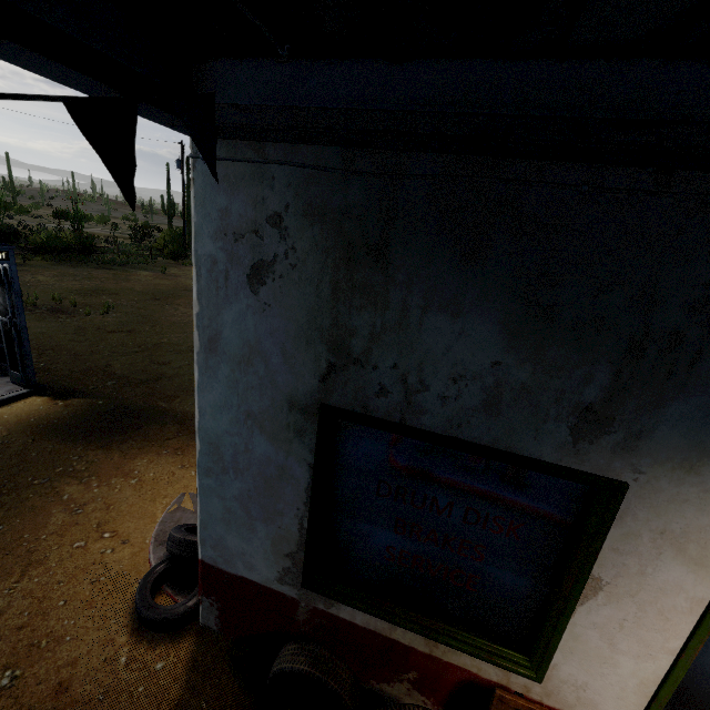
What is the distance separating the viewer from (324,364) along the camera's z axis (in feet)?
7.23

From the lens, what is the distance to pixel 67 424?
598 centimetres

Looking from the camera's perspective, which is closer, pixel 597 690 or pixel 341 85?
pixel 341 85

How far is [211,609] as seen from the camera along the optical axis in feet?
10.6

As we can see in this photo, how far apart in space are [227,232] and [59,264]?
78.6 ft

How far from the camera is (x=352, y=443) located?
7.75ft

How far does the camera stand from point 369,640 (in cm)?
273

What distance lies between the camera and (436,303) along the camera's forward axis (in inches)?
75.0

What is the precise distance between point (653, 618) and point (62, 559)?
509 cm

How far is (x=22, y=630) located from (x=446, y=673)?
357 cm

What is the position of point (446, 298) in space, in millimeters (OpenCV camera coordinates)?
(486, -297, 1884)

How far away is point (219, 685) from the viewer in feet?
9.62

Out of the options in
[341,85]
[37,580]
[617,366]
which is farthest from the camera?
[37,580]

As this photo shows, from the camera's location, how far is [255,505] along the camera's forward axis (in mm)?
2707

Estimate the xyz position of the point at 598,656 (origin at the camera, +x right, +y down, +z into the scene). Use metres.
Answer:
(1.50, 1.85, 2.18)

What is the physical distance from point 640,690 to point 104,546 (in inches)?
191

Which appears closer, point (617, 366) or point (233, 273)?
point (617, 366)

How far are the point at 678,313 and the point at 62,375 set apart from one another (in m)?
9.73

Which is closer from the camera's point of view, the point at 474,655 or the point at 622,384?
the point at 622,384

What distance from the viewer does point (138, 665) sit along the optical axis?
298 centimetres

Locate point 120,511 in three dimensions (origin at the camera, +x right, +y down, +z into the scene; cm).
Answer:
(-291, 195, 441)

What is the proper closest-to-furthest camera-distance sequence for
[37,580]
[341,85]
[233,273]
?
[341,85]
[233,273]
[37,580]

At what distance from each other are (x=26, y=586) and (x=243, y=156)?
14.5 feet
